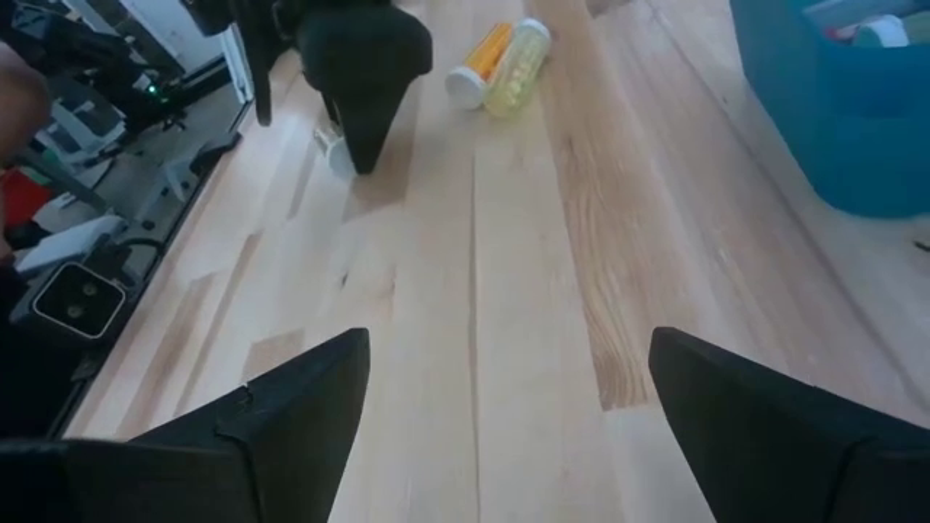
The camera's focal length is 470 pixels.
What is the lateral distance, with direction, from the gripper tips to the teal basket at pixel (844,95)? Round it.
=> That's 3 in to the right.
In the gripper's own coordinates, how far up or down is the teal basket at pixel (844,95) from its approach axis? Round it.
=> In the tool frame, the vertical correction needed to align with the teal basket at pixel (844,95) is 2 in up.
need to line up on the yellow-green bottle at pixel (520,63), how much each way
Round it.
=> Move 1 in to the right and 3 in up.
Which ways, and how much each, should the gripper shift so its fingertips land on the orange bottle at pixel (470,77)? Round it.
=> 0 in to the left, 2 in up and 8 in forward, relative to the hand.
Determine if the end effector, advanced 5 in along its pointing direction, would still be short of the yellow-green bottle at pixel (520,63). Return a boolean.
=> true
